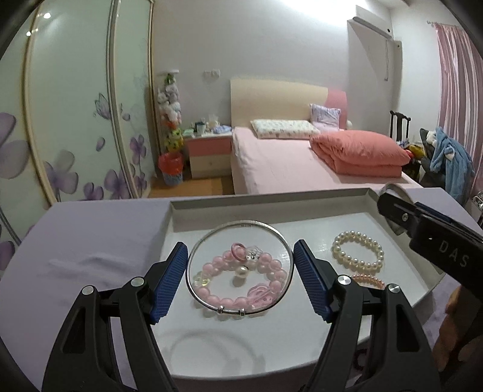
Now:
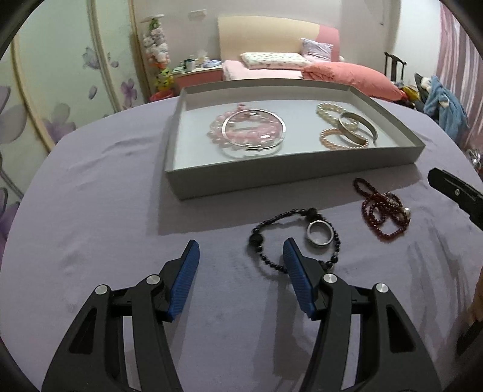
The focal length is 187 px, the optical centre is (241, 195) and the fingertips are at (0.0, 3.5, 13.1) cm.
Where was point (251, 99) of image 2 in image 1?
[251, 217]
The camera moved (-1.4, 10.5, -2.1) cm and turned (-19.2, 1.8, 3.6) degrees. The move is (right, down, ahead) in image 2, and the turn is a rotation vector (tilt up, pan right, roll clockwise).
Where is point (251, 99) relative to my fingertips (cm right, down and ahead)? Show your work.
Match in image 1: (251, 217)
Lens distortion: too large to triangulate
Depth by eye ≈ 27.7 cm
Right of the camera ≈ 1.8 cm
Down from the camera ≈ -15.9 cm
Offset = (right, down, depth) − fingertips = (1.8, -15.9, 27.7) − (0.0, 3.5, 13.1) = (1.8, -19.4, 14.6) cm
Between the fingers? no
